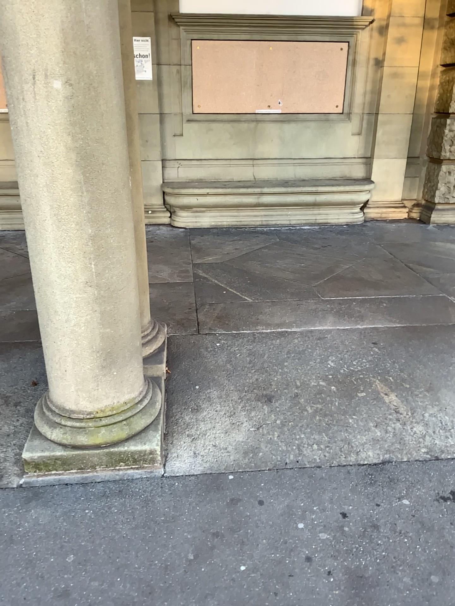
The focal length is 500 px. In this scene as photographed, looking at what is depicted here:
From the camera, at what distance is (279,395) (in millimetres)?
2676

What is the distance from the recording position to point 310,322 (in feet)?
11.5

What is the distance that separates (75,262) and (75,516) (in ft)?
3.18

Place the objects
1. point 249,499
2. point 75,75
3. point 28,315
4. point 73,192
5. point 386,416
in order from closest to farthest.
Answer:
point 75,75, point 73,192, point 249,499, point 386,416, point 28,315

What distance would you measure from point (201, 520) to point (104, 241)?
112 cm

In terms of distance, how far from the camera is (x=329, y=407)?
8.45 feet

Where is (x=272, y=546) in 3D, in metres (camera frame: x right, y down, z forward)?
(0.16, 0.90, 1.80)

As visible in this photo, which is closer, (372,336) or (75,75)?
(75,75)

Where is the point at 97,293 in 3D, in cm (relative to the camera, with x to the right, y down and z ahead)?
(-50, -1, 193)

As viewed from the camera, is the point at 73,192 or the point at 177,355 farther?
the point at 177,355

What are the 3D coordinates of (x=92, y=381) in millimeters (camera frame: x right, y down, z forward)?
(-557, 352, 2082)

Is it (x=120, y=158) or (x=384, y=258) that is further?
(x=384, y=258)

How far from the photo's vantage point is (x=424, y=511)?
1946 millimetres

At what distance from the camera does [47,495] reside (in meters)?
2.02

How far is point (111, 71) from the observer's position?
1.73 meters

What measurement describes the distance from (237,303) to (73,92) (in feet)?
7.69

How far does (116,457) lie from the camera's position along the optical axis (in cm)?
213

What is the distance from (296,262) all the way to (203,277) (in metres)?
0.92

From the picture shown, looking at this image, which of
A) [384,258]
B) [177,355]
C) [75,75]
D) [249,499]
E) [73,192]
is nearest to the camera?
[75,75]

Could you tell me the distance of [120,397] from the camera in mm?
2156

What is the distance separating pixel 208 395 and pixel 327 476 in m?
0.79

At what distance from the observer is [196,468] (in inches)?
85.0

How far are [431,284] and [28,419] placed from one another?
322cm
